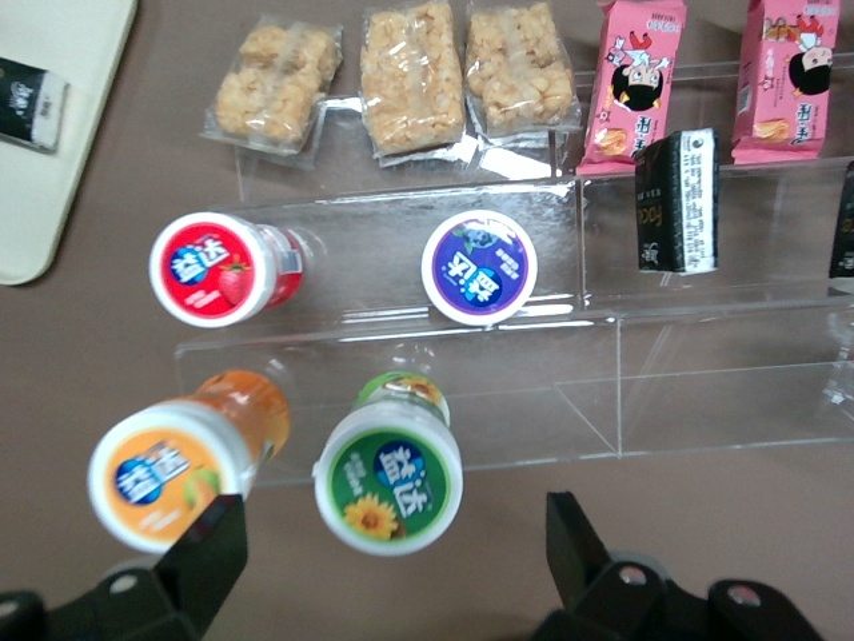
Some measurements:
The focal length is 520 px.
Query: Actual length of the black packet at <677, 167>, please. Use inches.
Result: Somewhere around 2.8 in.
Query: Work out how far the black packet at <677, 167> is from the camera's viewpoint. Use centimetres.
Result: Around 26.5 cm.
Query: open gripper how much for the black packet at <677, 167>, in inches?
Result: I'd estimate 1.8 in.
